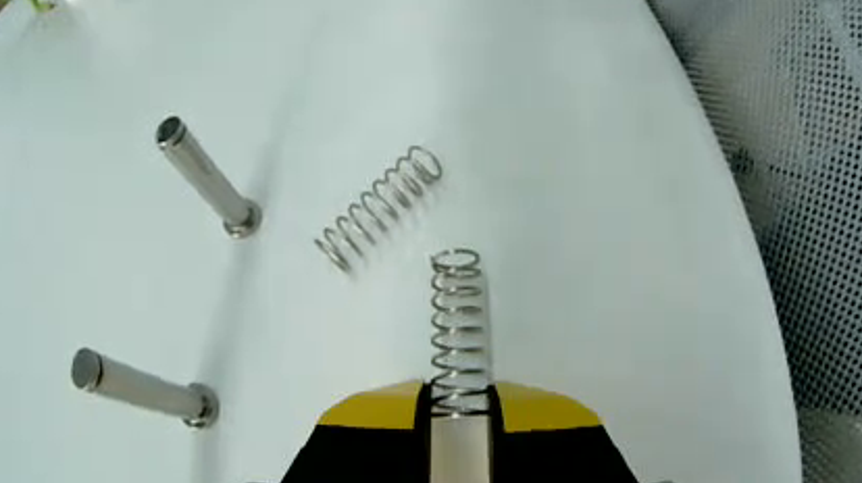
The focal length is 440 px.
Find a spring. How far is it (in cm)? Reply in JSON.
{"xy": [415, 171], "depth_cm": 17.1}
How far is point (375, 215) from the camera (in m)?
0.163
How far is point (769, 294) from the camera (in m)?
0.132
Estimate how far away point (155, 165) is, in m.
0.190
